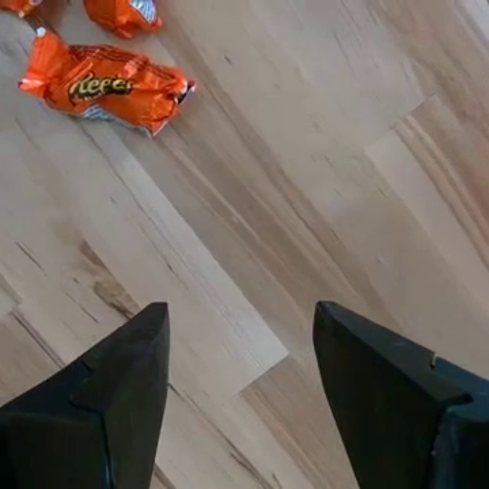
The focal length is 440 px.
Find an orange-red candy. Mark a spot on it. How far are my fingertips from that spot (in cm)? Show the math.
Where the fingertips would meet: pixel (250, 319), depth ≈ 10.9 cm
Orange-red candy: pixel (99, 82), depth ≈ 19.2 cm
Ahead = object depth - fingertip depth = 19.2 - 10.9 = 8.3 cm
Right of the fingertips ≈ -5.8 cm
Down from the fingertips ≈ -9.0 cm
Total distance = sqrt(ahead^2 + right^2 + down^2) = sqrt(8.3^2 + (-5.8)^2 + (-9.0)^2) = 13.5 cm
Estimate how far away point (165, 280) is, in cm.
21.6
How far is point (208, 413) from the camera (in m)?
0.219
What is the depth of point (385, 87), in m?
0.209
